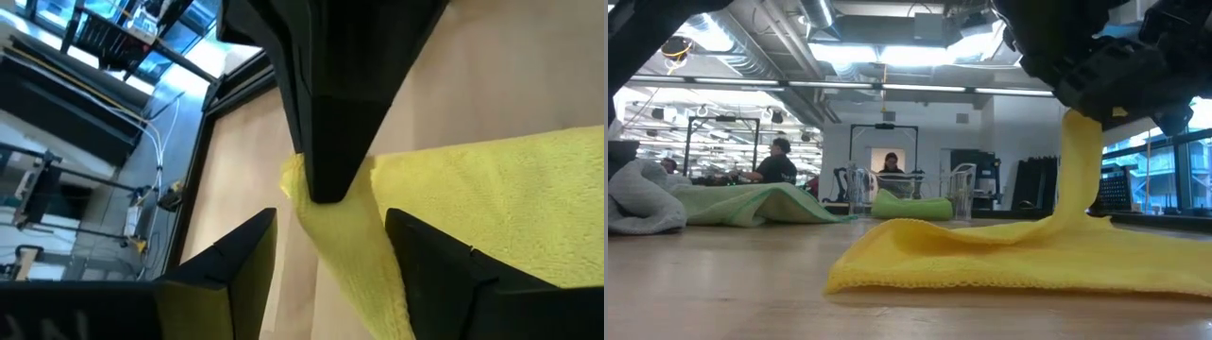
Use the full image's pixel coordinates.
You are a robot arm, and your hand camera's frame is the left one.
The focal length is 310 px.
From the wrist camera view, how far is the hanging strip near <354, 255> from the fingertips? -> roughly 0.5 in
